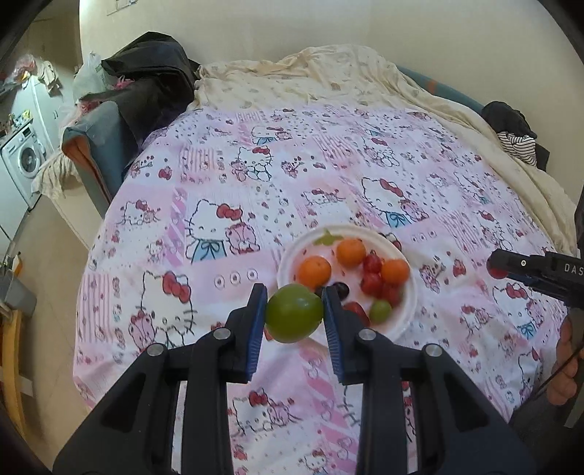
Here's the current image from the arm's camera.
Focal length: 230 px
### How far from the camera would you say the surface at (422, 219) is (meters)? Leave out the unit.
0.375

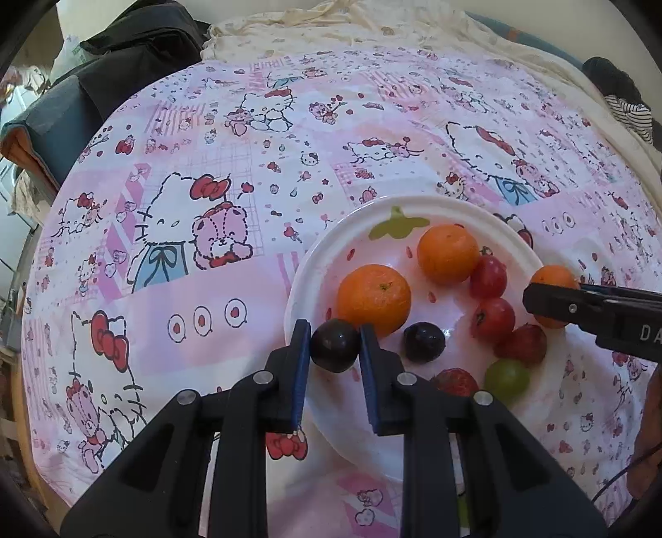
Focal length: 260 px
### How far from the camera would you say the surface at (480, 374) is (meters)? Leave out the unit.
0.140

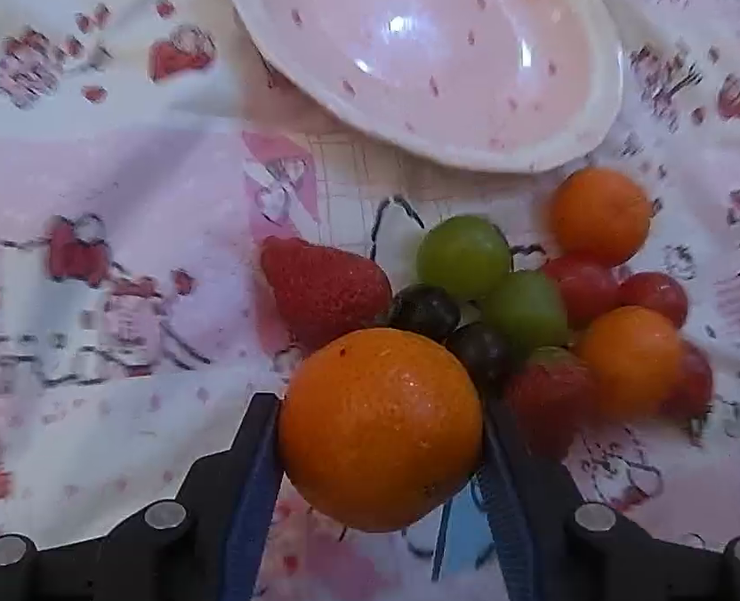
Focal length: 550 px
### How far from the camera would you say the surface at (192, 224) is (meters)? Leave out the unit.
0.173

